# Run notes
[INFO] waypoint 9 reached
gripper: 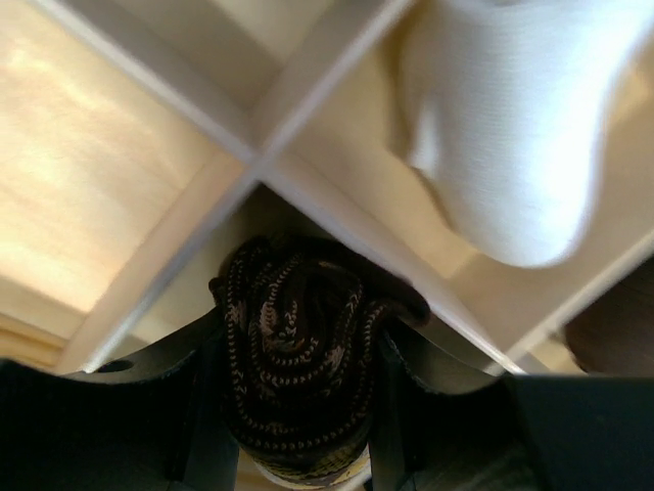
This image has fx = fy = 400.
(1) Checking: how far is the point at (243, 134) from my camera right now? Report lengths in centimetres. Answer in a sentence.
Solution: The camera's distance to the point at (243, 134) comes out to 9.2 centimetres.
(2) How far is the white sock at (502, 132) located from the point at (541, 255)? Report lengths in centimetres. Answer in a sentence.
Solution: The distance separating the white sock at (502, 132) and the point at (541, 255) is roughly 5.3 centimetres.
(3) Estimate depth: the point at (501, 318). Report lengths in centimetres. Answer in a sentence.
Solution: Looking through the camera, the point at (501, 318) is about 14.8 centimetres away.
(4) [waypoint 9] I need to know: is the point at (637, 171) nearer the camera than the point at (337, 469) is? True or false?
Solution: false
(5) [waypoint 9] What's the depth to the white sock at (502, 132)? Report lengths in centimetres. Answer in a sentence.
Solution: The z-distance from the camera to the white sock at (502, 132) is 8.8 centimetres.
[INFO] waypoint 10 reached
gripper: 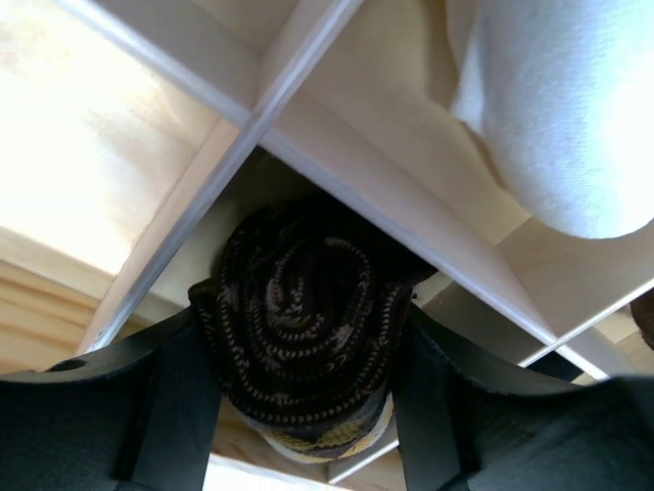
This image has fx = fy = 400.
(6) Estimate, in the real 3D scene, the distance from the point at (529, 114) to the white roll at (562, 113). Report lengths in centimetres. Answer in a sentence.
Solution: As the crow flies, the point at (529, 114) to the white roll at (562, 113) is 0.6 centimetres.
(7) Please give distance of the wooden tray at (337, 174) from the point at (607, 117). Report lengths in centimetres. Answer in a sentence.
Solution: Taking depth into account, the wooden tray at (337, 174) and the point at (607, 117) are 5.0 centimetres apart.
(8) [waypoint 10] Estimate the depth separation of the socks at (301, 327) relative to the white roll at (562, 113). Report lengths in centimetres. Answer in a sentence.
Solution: Relative to the white roll at (562, 113), the socks at (301, 327) are further back by 2.5 centimetres.
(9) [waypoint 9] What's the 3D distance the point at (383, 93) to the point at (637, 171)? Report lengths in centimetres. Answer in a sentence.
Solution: A string stretched from the point at (383, 93) to the point at (637, 171) would measure 9.3 centimetres.
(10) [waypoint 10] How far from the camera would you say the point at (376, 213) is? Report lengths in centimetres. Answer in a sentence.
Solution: The point at (376, 213) lies at roughly 8.8 centimetres from the camera.
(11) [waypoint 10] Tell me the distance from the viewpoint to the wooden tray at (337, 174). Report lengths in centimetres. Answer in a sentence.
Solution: The depth of the wooden tray at (337, 174) is 8.4 centimetres.
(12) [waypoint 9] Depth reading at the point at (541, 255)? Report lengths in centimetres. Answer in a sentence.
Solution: The camera's distance to the point at (541, 255) comes out to 12.3 centimetres.
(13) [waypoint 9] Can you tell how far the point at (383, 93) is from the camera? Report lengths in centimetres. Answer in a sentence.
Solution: From where the picture was taken, the point at (383, 93) is about 13.2 centimetres away.
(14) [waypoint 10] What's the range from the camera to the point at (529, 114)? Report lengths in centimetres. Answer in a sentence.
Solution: The image puts the point at (529, 114) at a depth of 7.8 centimetres.
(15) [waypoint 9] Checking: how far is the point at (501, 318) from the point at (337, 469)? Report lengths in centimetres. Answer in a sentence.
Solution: Going straight from the point at (501, 318) to the point at (337, 469) covers 8.6 centimetres.
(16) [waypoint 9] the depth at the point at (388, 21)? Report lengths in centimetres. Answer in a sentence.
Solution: From the lens, the point at (388, 21) is about 8.1 centimetres away.
